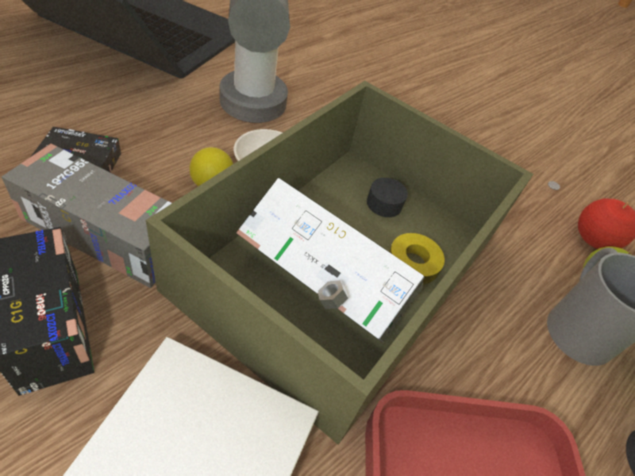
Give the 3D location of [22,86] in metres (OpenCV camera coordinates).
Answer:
(-0.452, -0.232, 0.748)

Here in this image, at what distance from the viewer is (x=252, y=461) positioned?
419 mm

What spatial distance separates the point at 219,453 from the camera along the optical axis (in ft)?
1.375

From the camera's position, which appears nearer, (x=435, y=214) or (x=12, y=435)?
(x=12, y=435)

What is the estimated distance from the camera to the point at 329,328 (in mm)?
555

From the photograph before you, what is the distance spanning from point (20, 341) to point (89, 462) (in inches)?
4.56

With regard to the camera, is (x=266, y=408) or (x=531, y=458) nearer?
(x=266, y=408)

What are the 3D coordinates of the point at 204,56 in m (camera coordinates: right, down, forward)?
(-0.199, -0.319, 0.859)

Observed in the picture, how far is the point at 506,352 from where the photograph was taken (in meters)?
0.575

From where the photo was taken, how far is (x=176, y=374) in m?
0.457

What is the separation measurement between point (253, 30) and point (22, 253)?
41.0cm

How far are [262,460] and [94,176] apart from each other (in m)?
0.361

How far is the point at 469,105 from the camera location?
914 millimetres

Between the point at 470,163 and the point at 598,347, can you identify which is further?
the point at 470,163

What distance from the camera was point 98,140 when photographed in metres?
0.655

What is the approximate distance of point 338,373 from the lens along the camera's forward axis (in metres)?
0.395

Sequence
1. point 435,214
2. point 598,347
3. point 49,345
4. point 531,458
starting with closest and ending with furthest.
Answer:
point 49,345 → point 531,458 → point 598,347 → point 435,214

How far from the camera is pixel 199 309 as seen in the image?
1.661 feet

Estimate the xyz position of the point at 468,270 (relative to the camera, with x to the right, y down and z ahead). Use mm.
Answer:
(201, 44, 648)

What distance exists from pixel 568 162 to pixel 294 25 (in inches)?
23.38

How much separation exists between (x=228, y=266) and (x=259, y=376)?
145 mm

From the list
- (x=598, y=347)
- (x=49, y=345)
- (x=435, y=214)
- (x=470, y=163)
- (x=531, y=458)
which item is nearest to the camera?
(x=49, y=345)

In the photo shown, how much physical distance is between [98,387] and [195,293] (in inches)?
5.08
